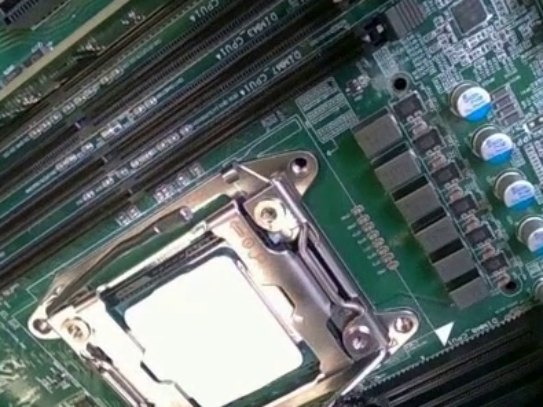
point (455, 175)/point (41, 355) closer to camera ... Point (455, 175)
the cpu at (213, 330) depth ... 15 cm
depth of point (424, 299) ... 15 cm
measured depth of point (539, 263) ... 14 cm
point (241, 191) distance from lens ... 14 cm
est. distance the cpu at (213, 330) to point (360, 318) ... 4 cm
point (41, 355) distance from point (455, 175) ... 14 cm
